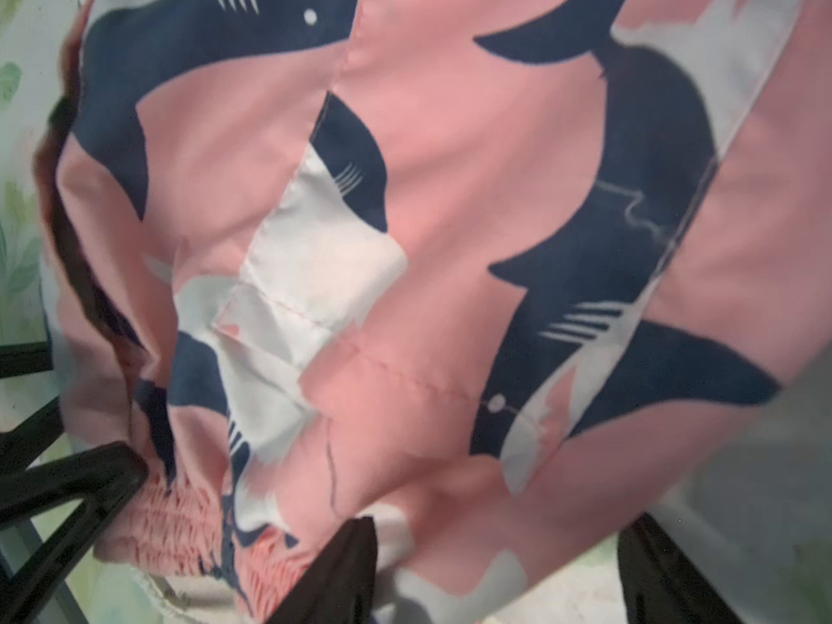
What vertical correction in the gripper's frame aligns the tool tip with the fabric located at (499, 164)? Up: 2.5 in.
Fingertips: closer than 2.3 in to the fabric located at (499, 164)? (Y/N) N.
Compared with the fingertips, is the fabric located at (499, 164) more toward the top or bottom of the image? Top.
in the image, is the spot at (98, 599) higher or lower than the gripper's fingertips Lower.
